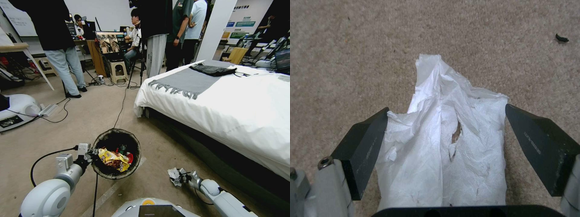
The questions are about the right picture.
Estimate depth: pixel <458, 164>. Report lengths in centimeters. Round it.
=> 13 cm.
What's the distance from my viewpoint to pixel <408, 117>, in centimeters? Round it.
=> 13 cm.
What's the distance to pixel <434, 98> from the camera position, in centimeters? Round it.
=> 14 cm.
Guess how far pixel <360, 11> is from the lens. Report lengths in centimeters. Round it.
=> 18 cm.
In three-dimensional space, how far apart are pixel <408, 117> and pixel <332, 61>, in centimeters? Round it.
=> 11 cm.
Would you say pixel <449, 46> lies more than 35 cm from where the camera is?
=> No.
